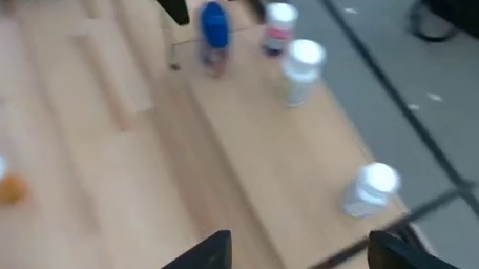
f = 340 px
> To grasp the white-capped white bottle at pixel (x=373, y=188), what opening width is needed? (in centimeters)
5.0
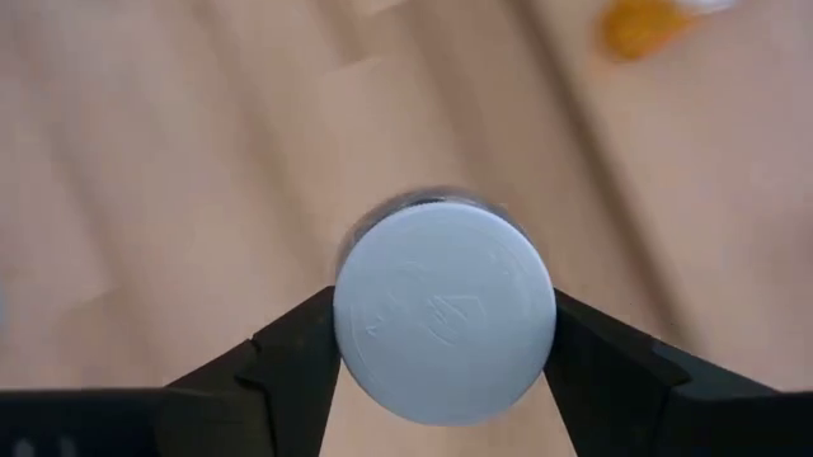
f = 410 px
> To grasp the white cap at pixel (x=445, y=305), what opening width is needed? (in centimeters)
4.8
